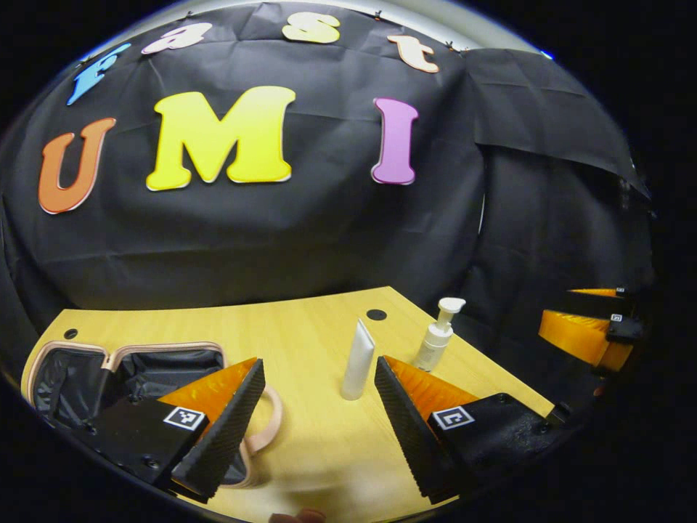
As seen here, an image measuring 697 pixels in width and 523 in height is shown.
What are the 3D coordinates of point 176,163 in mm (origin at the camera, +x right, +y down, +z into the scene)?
(-386, -263, 377)

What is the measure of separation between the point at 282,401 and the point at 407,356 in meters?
0.27

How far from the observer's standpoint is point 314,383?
347 millimetres

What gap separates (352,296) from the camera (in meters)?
0.70

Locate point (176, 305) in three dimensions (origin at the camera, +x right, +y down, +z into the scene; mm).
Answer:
(-459, 135, 491)

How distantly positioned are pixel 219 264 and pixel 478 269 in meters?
0.90

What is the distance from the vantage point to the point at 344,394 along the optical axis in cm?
31.5

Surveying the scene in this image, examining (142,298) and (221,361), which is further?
(142,298)

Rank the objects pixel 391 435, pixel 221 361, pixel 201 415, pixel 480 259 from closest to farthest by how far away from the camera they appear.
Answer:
pixel 201 415 → pixel 391 435 → pixel 221 361 → pixel 480 259

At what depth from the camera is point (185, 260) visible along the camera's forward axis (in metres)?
0.47

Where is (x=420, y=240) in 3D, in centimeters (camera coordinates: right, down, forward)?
(23.7, -8.0, 73.9)

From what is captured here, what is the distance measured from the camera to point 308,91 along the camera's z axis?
44.3cm

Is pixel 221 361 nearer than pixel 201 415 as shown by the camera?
No

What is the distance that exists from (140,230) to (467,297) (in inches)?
44.70

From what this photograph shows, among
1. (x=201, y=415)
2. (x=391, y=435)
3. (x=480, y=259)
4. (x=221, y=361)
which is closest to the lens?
(x=201, y=415)

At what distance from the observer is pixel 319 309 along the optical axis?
1.972 ft

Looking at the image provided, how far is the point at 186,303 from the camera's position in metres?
0.50

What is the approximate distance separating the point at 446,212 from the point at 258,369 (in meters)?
0.79

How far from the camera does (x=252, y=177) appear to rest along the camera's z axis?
47.3 cm

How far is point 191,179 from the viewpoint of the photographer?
410mm

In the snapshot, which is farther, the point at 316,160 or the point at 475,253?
the point at 475,253

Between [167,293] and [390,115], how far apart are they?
843 millimetres

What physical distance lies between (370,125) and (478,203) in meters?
0.51
